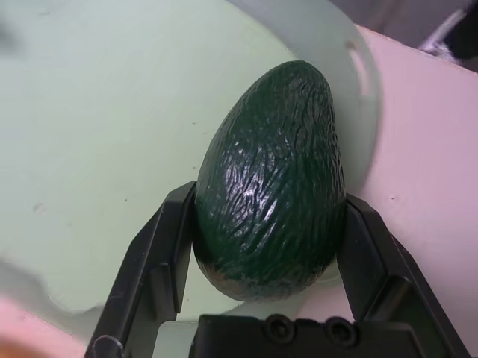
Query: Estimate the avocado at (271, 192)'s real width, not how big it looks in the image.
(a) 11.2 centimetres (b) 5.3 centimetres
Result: b
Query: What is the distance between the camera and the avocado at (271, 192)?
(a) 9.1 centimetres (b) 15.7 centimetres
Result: a
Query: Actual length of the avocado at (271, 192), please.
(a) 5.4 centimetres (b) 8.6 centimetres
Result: b
